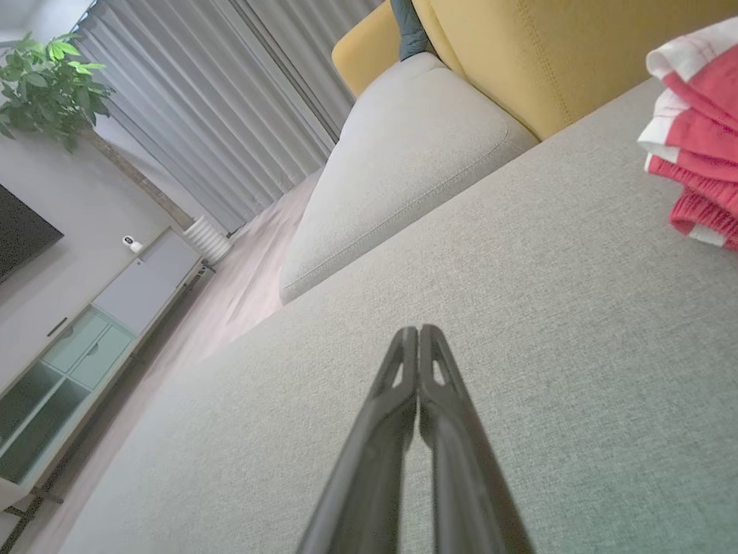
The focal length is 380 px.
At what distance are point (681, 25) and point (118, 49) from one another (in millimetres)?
4330

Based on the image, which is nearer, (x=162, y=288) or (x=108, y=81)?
(x=162, y=288)

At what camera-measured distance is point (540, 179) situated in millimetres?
334

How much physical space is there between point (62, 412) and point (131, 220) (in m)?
1.782

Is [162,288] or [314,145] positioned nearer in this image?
[162,288]

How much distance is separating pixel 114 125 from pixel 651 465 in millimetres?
4642

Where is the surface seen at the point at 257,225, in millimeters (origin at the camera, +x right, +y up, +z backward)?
(-1043, 483, -3775)

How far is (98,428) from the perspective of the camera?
2.204 metres

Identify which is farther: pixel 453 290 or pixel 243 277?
pixel 243 277

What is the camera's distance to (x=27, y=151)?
2.935m

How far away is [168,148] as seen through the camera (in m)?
3.987

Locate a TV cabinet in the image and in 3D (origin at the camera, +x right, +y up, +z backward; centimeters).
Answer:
(52, 385), at (-163.7, -56.3, -206.7)

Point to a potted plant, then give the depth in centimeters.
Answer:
(49, 88), 292.9 centimeters

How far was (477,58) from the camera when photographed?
0.846 meters

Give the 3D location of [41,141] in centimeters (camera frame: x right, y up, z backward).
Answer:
(-241.2, 99.2, -306.3)

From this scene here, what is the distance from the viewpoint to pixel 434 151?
67.7 cm

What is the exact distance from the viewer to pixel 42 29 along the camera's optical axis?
352.0 cm

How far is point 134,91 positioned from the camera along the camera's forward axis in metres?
3.726

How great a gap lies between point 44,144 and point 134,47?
114.8 centimetres
